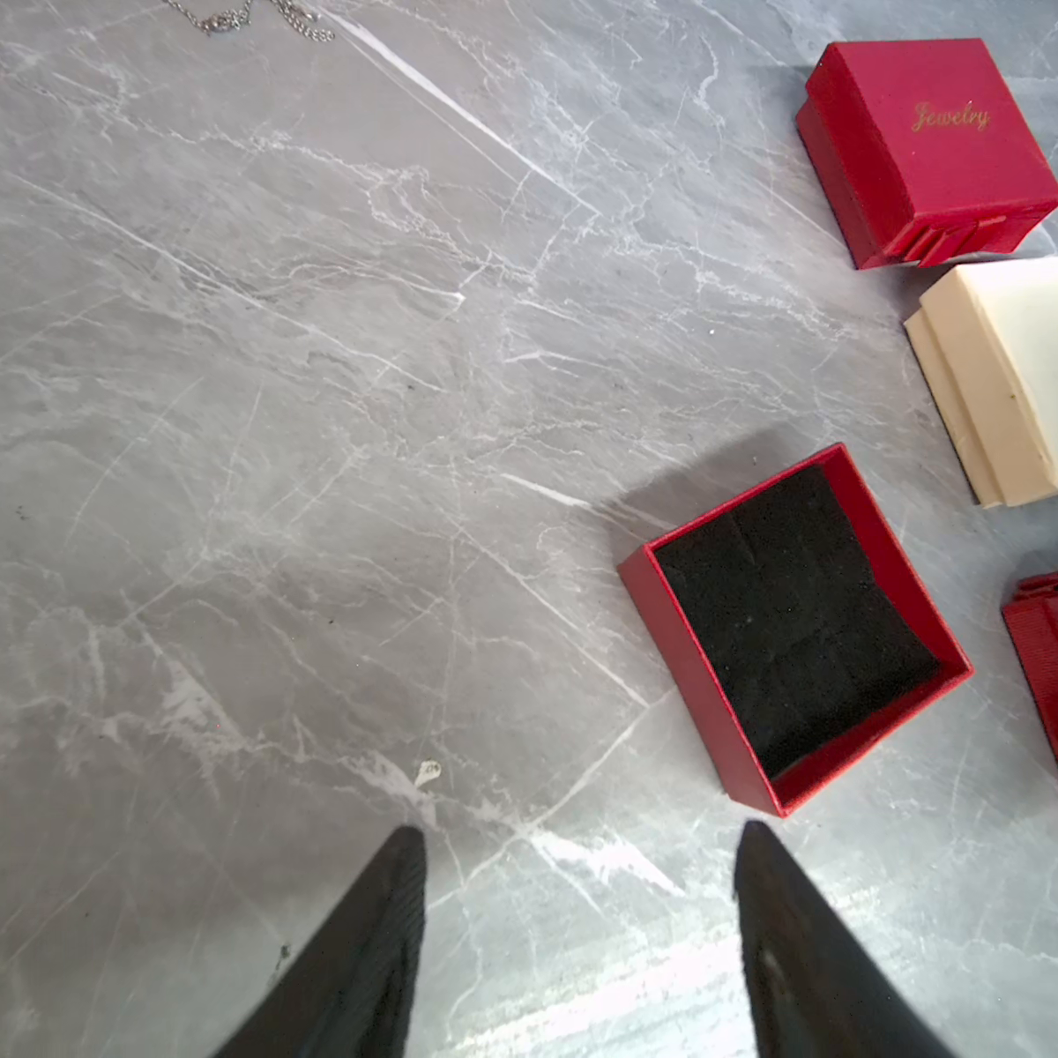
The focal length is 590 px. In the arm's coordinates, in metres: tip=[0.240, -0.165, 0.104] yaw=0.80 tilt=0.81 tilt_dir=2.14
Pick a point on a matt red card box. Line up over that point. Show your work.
Matt red card box: pixel (800, 633)
Where the gripper would land: (513, 792)
Offset right in the picture ≈ 0.095 m
Offset up in the picture ≈ 0.046 m
Picture right, in the arm's axes = (cos(yaw), sin(yaw)) = (cos(0.80), sin(0.80)) = (0.697, 0.717)
Picture up, in the arm's axes = (-sin(yaw), cos(yaw)) = (-0.717, 0.697)
Move = offset right × picture right + offset up × picture up = 0.095 × (0.697, 0.717) + 0.046 × (-0.717, 0.697) = (0.033, 0.100) m
New position = tip + move = (0.240, -0.165) + (0.033, 0.100) = (0.273, -0.065) m
Distance to move = √(0.033² + 0.100²) = 0.105 m
Lined up before the move (within 0.02 m)? 0.105 ≥ 0.02, so no
